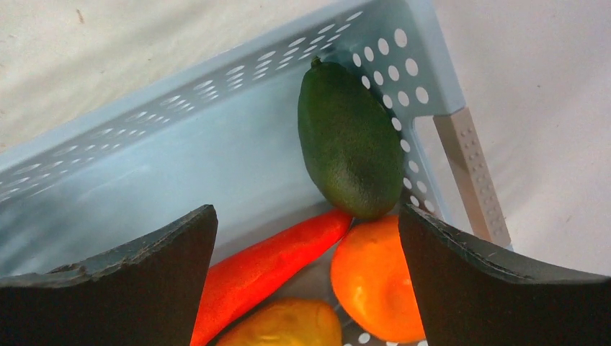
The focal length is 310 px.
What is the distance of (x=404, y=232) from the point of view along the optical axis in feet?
0.458

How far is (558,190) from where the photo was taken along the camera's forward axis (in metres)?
0.282

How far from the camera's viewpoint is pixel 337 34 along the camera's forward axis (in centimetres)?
16.6

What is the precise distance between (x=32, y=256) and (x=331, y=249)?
187 mm

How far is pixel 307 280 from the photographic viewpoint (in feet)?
0.745

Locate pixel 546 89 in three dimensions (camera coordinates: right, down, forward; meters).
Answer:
(0.203, -0.072, 0.261)

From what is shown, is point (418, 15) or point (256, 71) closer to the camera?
point (418, 15)

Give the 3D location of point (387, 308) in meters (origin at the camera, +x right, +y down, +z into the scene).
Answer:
(0.048, 0.080, 0.184)

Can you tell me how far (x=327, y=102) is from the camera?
17.4cm

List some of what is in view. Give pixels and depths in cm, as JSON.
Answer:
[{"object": "basket", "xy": [144, 144], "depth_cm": 19.0}]

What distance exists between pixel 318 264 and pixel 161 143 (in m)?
0.136

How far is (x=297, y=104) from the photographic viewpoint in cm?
20.9

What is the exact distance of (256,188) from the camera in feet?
0.690

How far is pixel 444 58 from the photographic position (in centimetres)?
14.0

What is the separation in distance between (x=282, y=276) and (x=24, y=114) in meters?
0.176

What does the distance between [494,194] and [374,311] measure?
0.094m

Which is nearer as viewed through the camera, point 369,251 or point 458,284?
point 458,284

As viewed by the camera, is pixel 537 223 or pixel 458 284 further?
pixel 537 223
